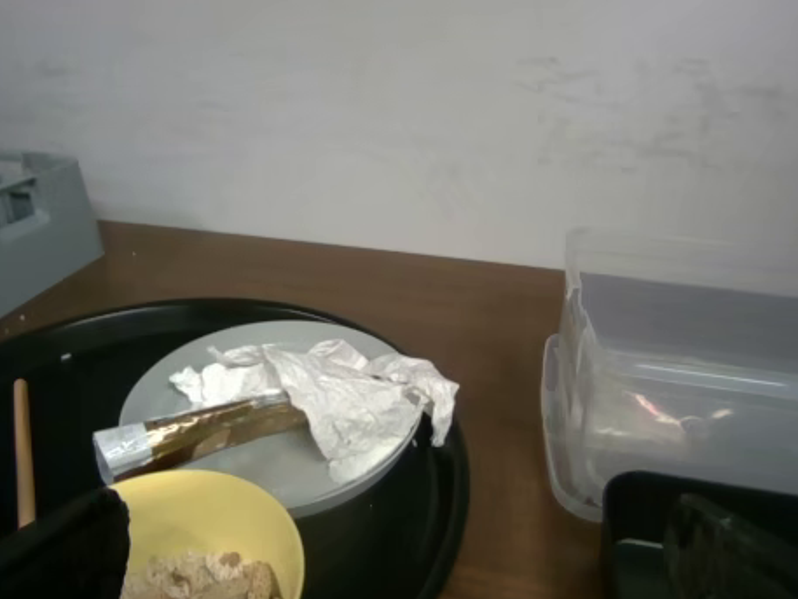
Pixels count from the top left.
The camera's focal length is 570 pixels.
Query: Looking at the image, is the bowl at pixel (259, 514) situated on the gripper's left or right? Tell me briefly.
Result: Left!
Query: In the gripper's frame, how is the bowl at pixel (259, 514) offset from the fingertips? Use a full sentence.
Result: The gripper should go 6.0 cm left, 11.5 cm down and 11.9 cm forward.
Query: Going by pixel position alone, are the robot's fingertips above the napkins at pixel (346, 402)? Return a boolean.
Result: False.
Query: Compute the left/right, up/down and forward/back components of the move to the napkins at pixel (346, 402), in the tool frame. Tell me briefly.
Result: Shift 2.8 cm left, 10.7 cm down and 19.7 cm forward.
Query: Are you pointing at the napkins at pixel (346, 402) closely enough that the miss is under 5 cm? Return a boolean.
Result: False
